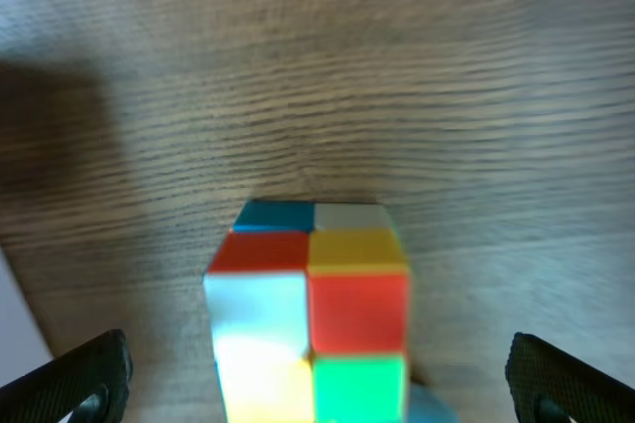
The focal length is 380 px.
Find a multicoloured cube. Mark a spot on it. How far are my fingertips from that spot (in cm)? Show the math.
Where the fingertips would meet: at (321, 350), depth ≈ 9.5 cm
Multicoloured cube: at (306, 281), depth ≈ 8.9 cm
Ahead = object depth - fingertip depth = 8.9 - 9.5 = -0.6 cm
Right of the fingertips ≈ -0.4 cm
Down from the fingertips ≈ -1.8 cm
Straight-line distance = √(ahead² + right² + down²) = √((-0.6)² + (-0.4)² + (-1.8)²) = 1.9 cm
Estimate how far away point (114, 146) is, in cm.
12.7
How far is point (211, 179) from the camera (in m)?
0.131
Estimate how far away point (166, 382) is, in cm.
16.1
